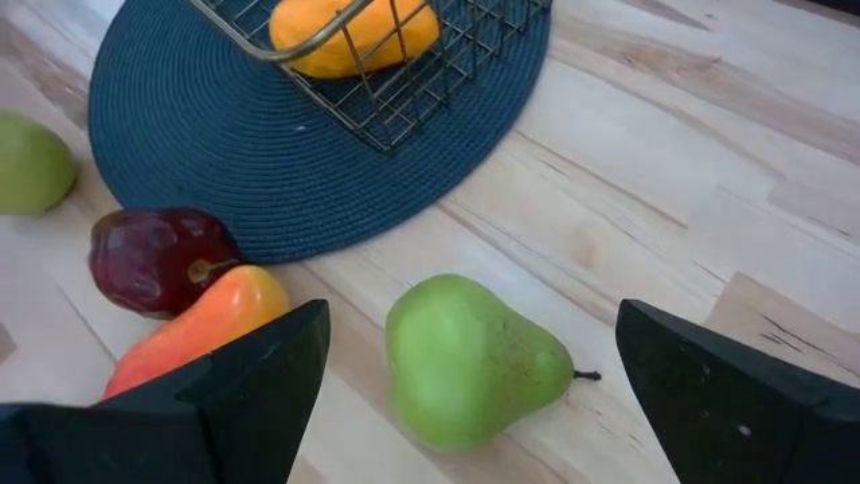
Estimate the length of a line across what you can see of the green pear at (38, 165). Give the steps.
Physical size ≈ 6.3 cm
Opposite edges: (38, 124), (38, 213)
Size in the image = 213 − 124 = 89 px
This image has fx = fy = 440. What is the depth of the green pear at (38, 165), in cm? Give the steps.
Distance from the camera = focal length × physical size ÷ size in the image = 440 × 6.3 ÷ 89 = 31.1 cm
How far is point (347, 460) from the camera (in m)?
0.225
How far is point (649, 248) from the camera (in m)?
0.234
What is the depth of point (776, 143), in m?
0.240
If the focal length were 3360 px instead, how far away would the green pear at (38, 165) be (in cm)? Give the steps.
Distance from the camera = focal length × physical size ÷ size in the image = 3360 × 6.3 ÷ 89 = 237.8 cm
